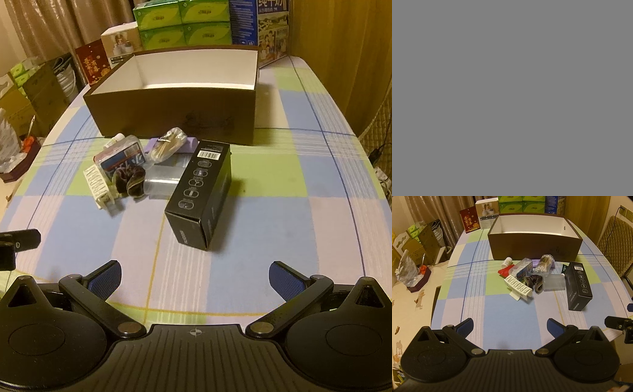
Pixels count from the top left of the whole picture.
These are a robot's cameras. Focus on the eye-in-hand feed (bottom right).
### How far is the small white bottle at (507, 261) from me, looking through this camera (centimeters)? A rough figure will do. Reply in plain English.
The small white bottle at (507, 261) is at a depth of 40cm.

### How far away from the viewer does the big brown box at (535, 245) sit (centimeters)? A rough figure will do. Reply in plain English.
The range from the camera to the big brown box at (535, 245) is 37cm.

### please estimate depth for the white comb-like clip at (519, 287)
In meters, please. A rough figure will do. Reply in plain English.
The white comb-like clip at (519, 287) sits 0.30m from the camera.

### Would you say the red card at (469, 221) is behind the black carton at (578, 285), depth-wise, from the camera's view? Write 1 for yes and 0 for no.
1

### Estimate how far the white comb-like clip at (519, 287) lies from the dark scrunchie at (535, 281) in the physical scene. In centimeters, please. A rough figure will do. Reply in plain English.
Measured point to point, the dark scrunchie at (535, 281) and the white comb-like clip at (519, 287) are 6cm apart.

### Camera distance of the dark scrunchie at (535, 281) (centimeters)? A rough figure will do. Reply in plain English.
Seen from the camera, the dark scrunchie at (535, 281) lies at a depth of 33cm.

